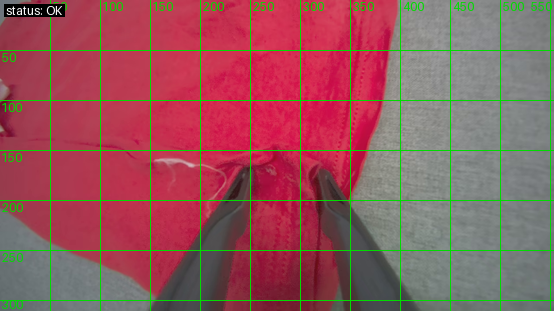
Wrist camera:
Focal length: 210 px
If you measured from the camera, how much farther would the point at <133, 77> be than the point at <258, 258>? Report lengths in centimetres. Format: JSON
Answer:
{"result_cm": 4.6}
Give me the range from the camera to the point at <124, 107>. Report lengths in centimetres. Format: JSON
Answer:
{"result_cm": 14.4}
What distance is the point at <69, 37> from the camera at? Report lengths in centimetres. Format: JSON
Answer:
{"result_cm": 18.1}
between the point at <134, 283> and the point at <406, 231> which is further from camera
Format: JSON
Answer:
{"result": "point at <134, 283>"}
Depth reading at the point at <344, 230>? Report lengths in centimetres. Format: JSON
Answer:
{"result_cm": 7.2}
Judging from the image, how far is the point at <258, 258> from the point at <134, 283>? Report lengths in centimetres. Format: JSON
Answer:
{"result_cm": 7.8}
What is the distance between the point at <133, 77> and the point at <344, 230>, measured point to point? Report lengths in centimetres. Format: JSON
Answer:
{"result_cm": 16.7}
